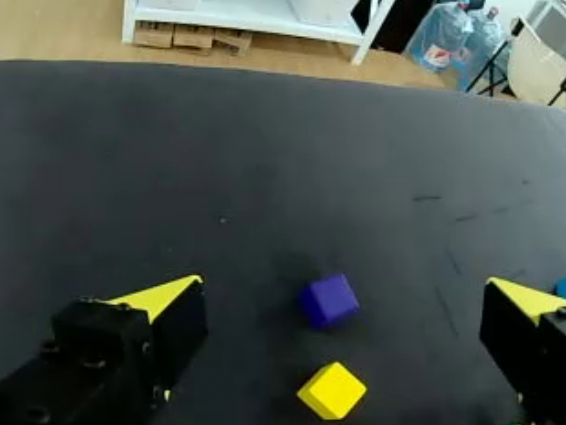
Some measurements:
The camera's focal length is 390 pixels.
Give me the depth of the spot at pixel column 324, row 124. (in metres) 0.412 metres
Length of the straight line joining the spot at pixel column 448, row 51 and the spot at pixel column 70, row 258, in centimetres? 221.9 centimetres
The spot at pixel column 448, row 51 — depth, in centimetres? 192.8 centimetres
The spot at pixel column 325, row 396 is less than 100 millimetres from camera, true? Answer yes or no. no
